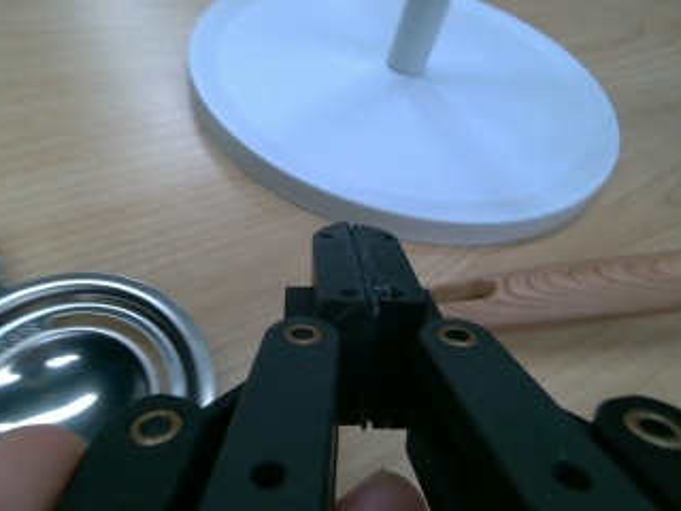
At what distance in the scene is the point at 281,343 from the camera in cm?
6.8

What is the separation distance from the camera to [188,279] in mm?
144

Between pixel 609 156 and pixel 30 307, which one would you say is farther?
pixel 609 156

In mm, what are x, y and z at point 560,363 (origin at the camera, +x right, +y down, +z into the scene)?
(70, 35, 153)

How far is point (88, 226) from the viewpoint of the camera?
149 mm

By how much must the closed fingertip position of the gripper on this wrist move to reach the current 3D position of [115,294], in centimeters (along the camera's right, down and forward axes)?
(-6.3, 0.9, 1.1)

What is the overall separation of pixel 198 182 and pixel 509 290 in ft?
0.38

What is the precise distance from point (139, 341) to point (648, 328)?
169 millimetres

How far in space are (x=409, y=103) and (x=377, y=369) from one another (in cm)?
16.0

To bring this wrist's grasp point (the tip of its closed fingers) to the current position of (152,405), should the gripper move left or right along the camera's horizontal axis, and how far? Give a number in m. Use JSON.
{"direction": "left", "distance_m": 0.026}

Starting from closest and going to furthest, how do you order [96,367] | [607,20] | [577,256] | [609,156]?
[96,367] → [577,256] → [609,156] → [607,20]

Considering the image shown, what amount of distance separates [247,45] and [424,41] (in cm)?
8.2

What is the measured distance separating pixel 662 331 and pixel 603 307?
0.133ft

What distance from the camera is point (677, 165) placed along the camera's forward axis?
0.783ft

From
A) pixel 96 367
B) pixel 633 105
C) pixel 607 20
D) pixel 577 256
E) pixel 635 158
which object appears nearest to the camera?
pixel 96 367

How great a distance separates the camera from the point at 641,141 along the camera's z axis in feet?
0.81

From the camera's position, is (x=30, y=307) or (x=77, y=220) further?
(x=77, y=220)

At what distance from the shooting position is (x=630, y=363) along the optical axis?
15.9cm

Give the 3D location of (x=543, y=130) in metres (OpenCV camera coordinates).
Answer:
(0.092, -0.057, 0.218)

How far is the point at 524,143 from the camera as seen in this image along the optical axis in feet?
0.69

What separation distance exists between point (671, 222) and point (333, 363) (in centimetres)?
20.5

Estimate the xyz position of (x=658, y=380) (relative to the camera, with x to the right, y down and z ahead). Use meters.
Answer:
(0.102, 0.040, 0.157)

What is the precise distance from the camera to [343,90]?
208 mm

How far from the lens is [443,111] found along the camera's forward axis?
0.699 feet

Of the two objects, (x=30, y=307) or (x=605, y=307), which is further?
(x=605, y=307)

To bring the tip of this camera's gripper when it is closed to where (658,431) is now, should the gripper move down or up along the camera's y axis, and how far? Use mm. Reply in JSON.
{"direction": "down", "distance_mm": 19}

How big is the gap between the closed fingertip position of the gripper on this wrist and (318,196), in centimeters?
6.0
